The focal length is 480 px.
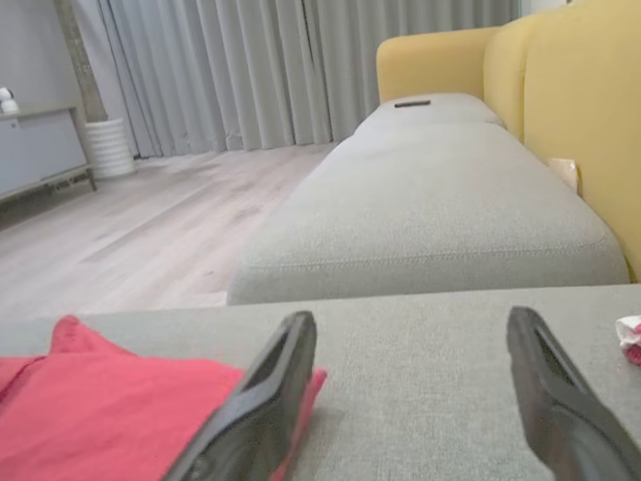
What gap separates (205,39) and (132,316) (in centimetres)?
369.7

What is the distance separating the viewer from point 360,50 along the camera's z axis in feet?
11.71

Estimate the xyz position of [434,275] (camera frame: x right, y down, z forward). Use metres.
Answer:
(0.148, 0.045, 0.605)

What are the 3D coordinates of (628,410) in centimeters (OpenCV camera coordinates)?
(17.1, 9.4, 23.4)

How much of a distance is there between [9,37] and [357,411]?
3571 millimetres

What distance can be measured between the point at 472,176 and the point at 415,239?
0.888ft

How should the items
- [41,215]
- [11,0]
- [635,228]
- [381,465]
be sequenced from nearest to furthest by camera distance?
[381,465] < [635,228] < [41,215] < [11,0]

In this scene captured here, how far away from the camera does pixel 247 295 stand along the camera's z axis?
2.205 ft

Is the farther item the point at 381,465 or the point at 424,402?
the point at 424,402

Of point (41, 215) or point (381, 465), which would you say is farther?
point (41, 215)

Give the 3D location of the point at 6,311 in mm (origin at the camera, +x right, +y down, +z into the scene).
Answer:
(-917, 215, 1549)

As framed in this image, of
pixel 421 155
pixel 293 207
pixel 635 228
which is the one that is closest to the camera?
pixel 635 228

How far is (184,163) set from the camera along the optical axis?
3725 mm

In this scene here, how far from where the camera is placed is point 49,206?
2887mm

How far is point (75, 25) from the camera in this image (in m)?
3.25

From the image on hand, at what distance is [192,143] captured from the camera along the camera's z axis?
4.10m

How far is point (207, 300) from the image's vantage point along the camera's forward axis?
4.582 feet

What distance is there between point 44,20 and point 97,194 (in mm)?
1231

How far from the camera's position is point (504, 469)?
0.21m

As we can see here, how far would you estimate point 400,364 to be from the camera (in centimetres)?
31.5

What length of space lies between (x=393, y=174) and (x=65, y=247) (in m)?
1.66

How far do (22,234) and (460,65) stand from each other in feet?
7.60
